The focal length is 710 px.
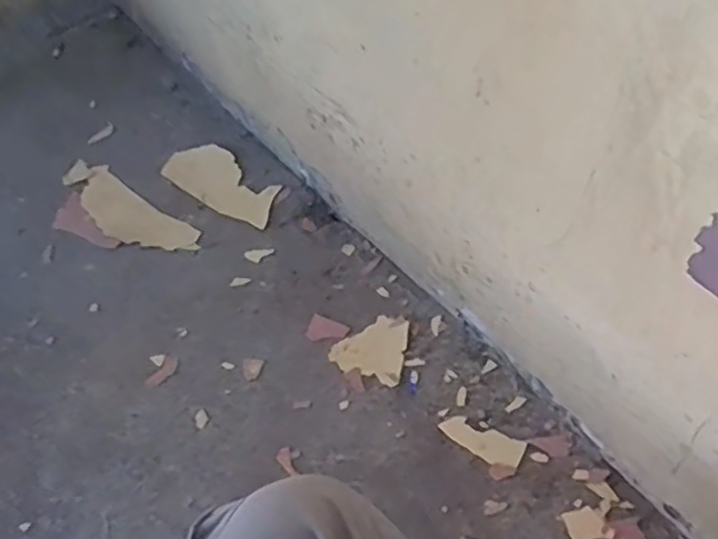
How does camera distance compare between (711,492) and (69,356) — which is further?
(69,356)

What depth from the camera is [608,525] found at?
2.118ft

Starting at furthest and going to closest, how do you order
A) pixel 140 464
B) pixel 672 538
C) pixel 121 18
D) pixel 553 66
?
pixel 121 18 → pixel 140 464 → pixel 672 538 → pixel 553 66

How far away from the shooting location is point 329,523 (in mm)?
461

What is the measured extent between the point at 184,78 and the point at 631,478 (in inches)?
32.44

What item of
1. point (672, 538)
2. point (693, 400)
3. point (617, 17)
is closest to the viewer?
point (617, 17)

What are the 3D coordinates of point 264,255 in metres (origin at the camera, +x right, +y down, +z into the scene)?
(-0.118, -0.017, 0.893)

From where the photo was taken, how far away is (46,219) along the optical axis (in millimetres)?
967

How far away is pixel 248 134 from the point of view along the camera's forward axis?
41.43 inches

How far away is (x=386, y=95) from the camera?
1.991 feet

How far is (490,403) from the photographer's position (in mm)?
730

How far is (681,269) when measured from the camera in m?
0.420

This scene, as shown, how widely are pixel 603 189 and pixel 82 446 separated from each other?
1.993 feet

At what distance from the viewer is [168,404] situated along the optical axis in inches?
31.00

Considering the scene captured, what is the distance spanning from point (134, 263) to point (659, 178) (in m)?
0.688

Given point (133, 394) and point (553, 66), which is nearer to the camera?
point (553, 66)

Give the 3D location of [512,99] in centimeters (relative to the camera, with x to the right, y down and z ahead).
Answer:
(10.1, -11.2, 46.5)

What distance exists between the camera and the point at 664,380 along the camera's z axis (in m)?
0.515

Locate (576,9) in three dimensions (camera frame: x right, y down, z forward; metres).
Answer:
(0.115, -0.138, 0.375)

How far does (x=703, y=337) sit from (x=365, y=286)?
1.431 feet

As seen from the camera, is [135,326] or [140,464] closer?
[140,464]

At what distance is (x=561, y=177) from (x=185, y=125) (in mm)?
743

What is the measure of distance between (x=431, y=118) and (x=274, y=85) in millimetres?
331
